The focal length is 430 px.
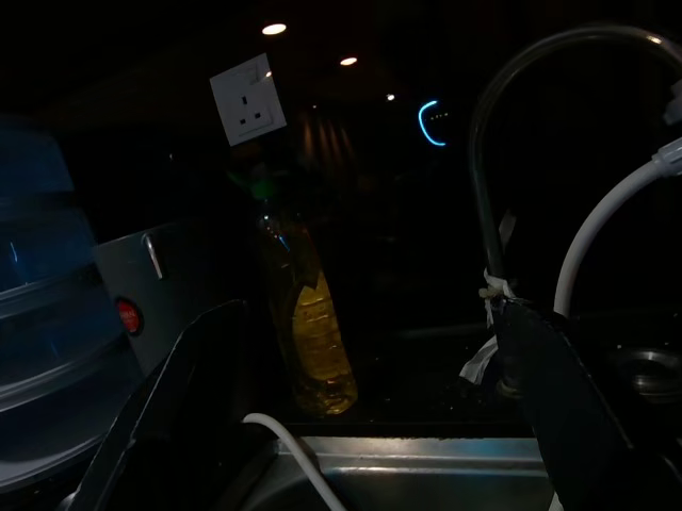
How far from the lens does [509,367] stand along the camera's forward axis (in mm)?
93

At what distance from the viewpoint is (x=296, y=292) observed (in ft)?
1.491

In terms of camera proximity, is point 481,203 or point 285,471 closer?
point 481,203

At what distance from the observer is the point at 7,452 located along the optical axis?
0.480m

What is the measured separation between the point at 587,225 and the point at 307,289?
10.51 inches

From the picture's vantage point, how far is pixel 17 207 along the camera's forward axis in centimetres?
50.9

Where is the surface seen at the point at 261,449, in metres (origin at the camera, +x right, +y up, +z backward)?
(-0.086, -0.217, -0.452)

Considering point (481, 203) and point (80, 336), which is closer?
point (481, 203)

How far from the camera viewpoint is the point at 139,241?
0.439 metres

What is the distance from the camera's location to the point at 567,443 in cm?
7.4

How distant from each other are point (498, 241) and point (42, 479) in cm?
54.1

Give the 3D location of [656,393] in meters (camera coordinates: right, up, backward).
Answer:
(0.263, -0.123, -0.354)

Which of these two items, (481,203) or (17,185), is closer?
(481,203)

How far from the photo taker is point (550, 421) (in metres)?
0.080

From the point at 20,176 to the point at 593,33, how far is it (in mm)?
612

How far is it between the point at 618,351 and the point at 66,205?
659mm

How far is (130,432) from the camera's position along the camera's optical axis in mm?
64

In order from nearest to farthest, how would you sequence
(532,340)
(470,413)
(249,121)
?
(532,340)
(470,413)
(249,121)

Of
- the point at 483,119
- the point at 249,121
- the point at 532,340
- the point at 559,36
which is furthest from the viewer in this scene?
the point at 249,121

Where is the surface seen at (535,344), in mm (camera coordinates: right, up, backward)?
(39, -20, -85)

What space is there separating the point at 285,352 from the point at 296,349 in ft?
0.060

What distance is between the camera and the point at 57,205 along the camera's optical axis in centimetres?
54.5

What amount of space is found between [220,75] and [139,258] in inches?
8.98
